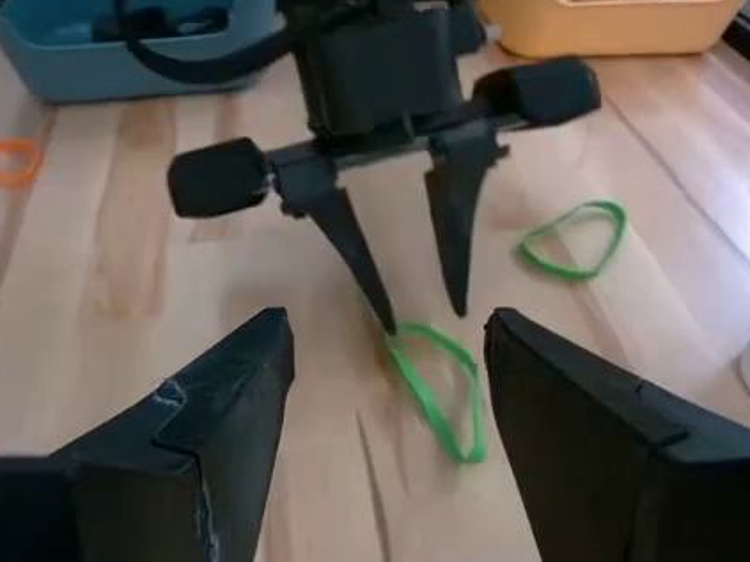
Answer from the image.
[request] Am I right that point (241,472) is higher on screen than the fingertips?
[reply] No.
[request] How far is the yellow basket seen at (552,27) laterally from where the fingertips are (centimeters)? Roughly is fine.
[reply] Lining my fingers up with the yellow basket seen at (552,27) takes a sideways move of 15 cm right.
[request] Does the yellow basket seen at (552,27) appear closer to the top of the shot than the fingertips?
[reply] Yes.
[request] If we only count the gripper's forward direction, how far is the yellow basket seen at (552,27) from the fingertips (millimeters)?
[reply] The along-axis distance from the fingertips to the yellow basket seen at (552,27) works out to 365 mm.
